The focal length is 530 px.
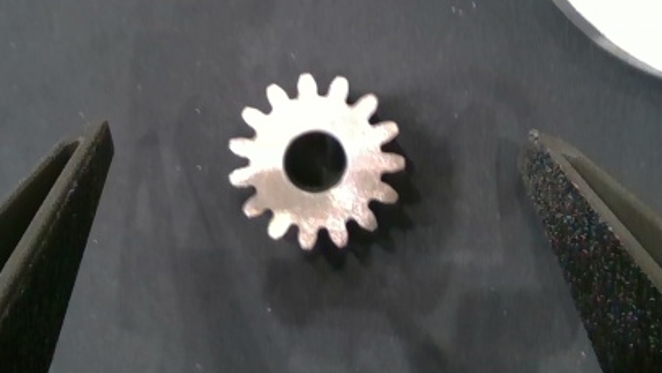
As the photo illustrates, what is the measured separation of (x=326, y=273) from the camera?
15.5cm

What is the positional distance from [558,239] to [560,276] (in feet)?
0.160

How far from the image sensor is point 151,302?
15.6 cm

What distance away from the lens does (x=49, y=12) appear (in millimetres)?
144

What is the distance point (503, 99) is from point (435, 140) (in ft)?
0.071

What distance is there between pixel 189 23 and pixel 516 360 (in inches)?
5.33

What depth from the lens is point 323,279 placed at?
15.6 cm

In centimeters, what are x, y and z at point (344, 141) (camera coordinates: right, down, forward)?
(0.3, -1.1, 12.7)

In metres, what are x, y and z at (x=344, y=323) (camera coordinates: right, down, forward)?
(0.004, 0.040, 0.158)

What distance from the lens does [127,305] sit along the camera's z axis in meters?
0.155

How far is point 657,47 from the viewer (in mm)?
144

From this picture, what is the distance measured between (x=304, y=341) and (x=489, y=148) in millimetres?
77

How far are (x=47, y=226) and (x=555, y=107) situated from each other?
0.432ft

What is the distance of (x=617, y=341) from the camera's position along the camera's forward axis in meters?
0.096

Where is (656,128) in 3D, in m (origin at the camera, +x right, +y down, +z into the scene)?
(0.088, -0.016, 0.153)

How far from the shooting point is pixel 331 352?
0.158 m

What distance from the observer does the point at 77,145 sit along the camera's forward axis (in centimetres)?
10.8

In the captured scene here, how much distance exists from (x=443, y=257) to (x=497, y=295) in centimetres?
1.9
